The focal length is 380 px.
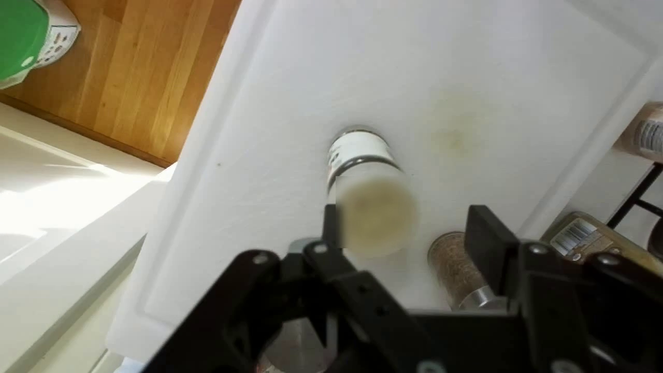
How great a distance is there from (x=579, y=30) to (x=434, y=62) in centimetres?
10.2

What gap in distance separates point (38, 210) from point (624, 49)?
1.046 metres

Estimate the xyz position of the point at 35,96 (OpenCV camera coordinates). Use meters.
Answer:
(-0.967, -0.298, 1.231)

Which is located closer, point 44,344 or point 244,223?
point 244,223

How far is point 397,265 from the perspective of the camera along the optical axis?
0.319m

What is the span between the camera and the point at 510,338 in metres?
0.088

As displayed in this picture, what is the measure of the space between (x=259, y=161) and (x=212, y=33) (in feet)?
3.425

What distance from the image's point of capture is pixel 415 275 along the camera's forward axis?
32.4 centimetres

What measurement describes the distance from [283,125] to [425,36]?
0.384 ft

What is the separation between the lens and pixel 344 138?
0.254m

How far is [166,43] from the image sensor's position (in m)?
1.180

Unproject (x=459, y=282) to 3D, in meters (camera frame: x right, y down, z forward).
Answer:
(0.085, 0.064, 0.257)

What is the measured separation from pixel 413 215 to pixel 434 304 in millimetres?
184

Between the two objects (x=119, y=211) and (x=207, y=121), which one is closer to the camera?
(x=207, y=121)

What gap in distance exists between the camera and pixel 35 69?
1.203 meters

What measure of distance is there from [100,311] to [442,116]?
0.538 metres

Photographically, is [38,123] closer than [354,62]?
No

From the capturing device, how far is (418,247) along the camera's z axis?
31.4 cm

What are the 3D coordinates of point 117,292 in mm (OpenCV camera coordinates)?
(-333, 161, 585)

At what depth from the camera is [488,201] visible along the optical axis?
0.303 meters

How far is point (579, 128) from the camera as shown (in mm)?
285

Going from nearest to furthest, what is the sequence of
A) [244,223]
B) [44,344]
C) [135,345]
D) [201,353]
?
[201,353] < [244,223] < [135,345] < [44,344]

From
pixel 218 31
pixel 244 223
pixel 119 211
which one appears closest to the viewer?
pixel 244 223
